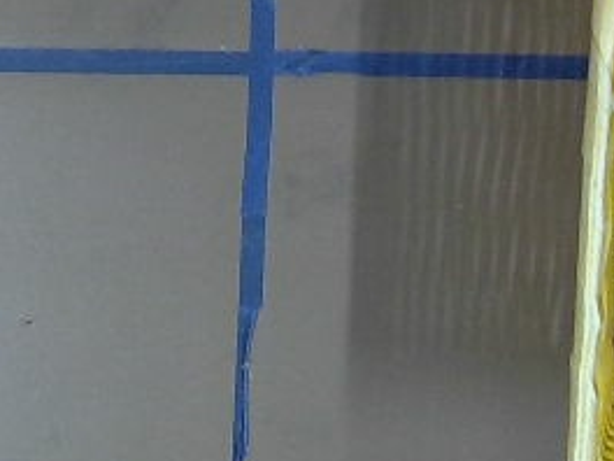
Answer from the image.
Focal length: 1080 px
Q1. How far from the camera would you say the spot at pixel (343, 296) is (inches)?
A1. 18.2

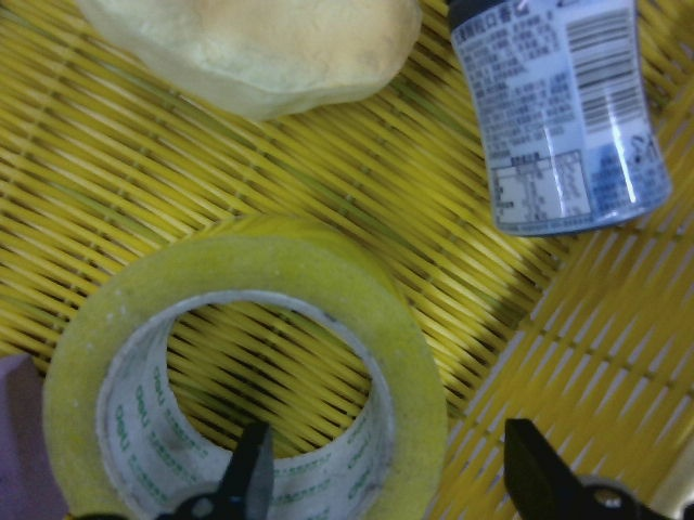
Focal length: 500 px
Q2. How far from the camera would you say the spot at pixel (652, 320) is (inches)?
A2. 5.9

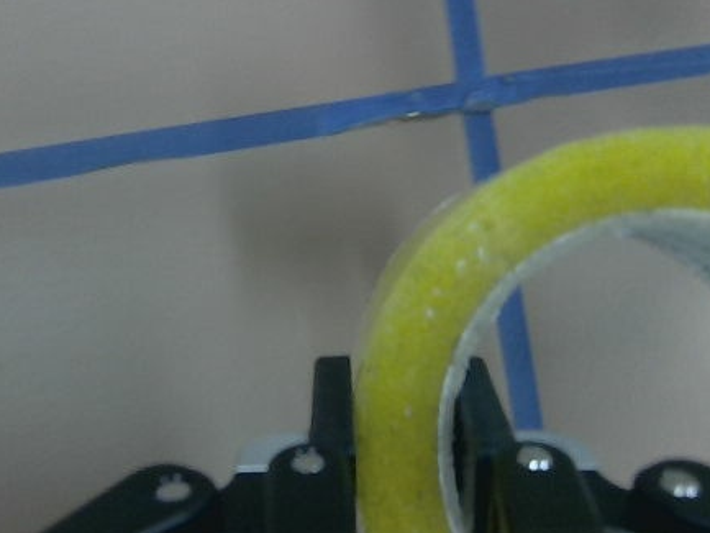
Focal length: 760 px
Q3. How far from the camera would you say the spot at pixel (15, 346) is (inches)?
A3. 9.3

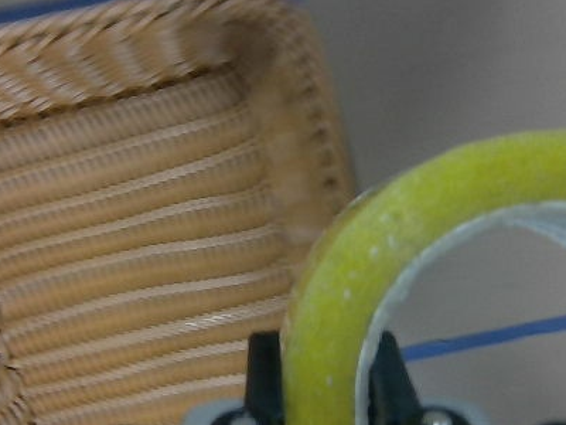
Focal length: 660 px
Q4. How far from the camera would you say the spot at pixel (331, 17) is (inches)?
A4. 14.3

